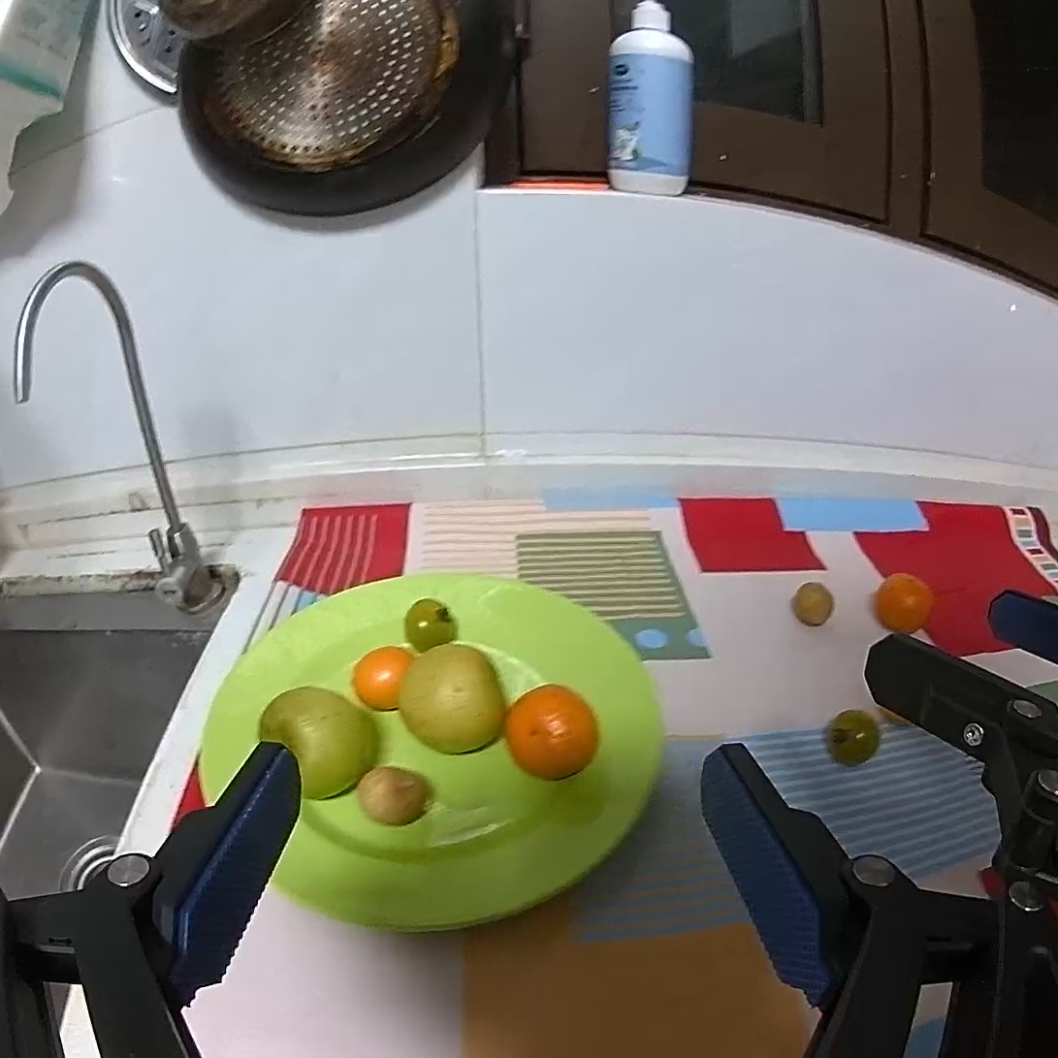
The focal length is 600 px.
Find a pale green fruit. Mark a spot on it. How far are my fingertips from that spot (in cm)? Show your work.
Where the fingertips would meet: pixel (499, 746), depth ≈ 13.1 cm
Pale green fruit: pixel (332, 739), depth ≈ 23.5 cm
Ahead = object depth - fingertip depth = 23.5 - 13.1 = 10.4 cm
Right of the fingertips ≈ -6.9 cm
Down from the fingertips ≈ 2.7 cm
Distance = sqrt(ahead^2 + right^2 + down^2) = sqrt(10.4^2 + (-6.9)^2 + 2.7^2) = 12.8 cm
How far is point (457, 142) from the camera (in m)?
0.302
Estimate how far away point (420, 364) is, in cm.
41.5
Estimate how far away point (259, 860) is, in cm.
8.9
